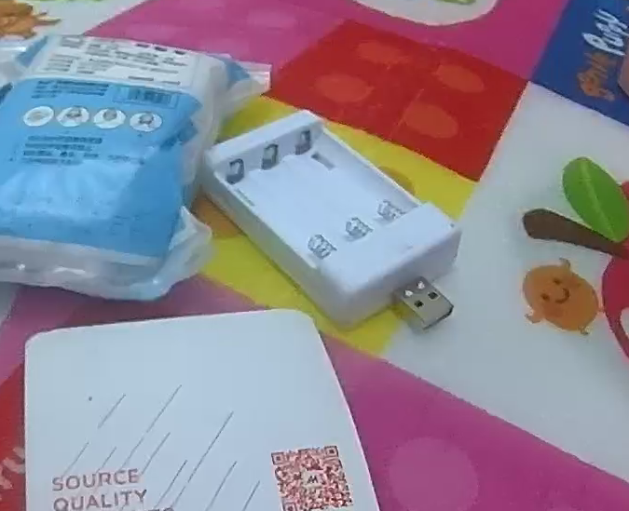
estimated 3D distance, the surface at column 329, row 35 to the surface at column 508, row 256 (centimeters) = 15.8
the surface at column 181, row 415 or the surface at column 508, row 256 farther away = surface at column 508, row 256
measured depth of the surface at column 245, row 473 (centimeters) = 14.5
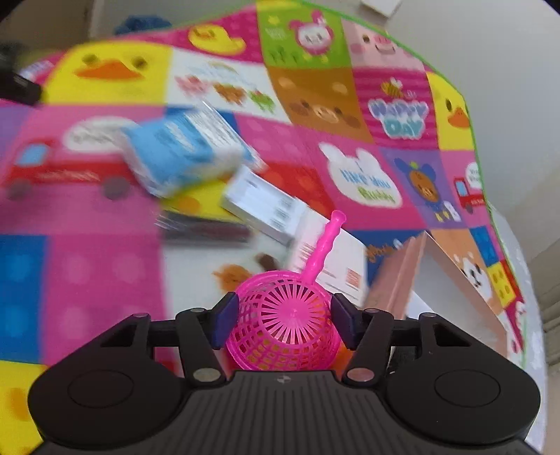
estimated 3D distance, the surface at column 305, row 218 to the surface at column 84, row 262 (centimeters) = 19.9
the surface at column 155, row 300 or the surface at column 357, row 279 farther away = surface at column 357, row 279
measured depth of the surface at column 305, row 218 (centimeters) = 25.2
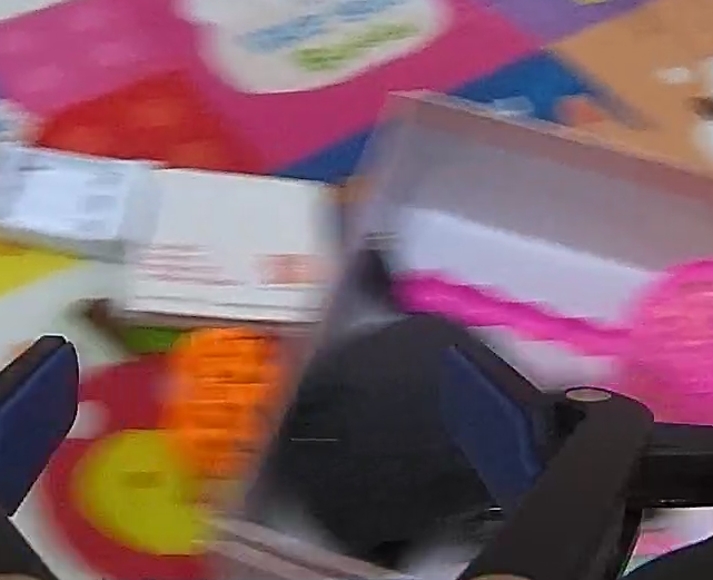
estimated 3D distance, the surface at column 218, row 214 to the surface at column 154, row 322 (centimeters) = 6.0
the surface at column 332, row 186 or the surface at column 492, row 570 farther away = surface at column 332, row 186
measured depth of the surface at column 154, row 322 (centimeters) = 33.5
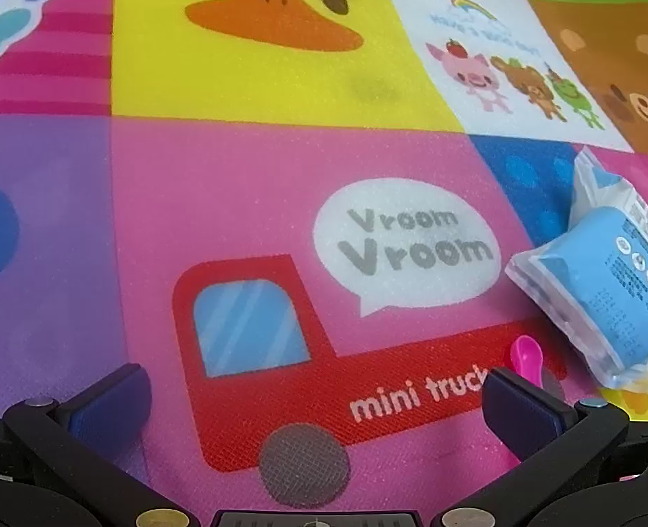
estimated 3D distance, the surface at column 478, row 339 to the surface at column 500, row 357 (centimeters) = 1.2
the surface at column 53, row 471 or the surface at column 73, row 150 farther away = surface at column 73, row 150
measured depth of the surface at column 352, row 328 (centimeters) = 19.0
